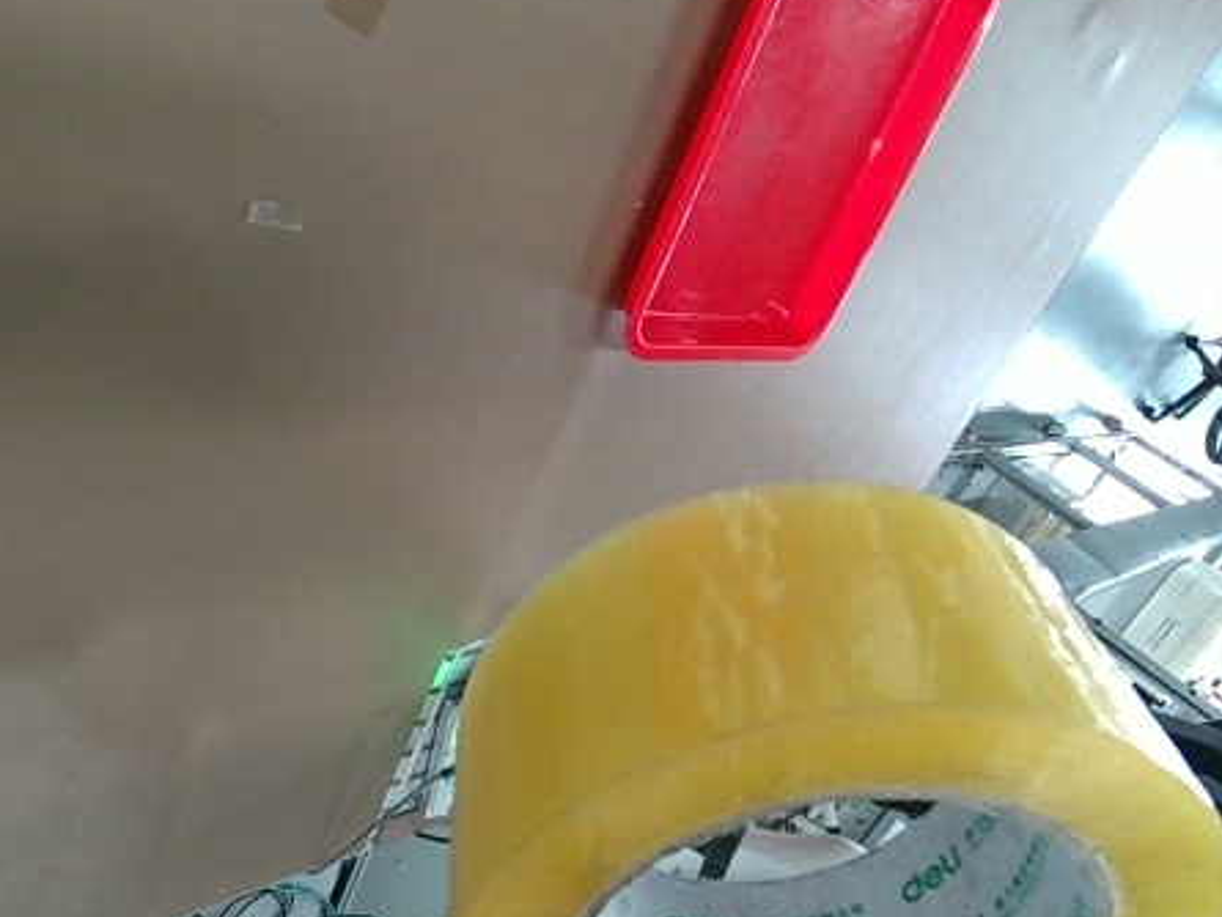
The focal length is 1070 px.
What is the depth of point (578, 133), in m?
0.661
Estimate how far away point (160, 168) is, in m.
0.502
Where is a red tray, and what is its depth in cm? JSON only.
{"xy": [869, 12], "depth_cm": 78.2}
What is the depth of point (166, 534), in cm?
64.5
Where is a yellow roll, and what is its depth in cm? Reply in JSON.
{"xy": [770, 649], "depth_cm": 12.4}
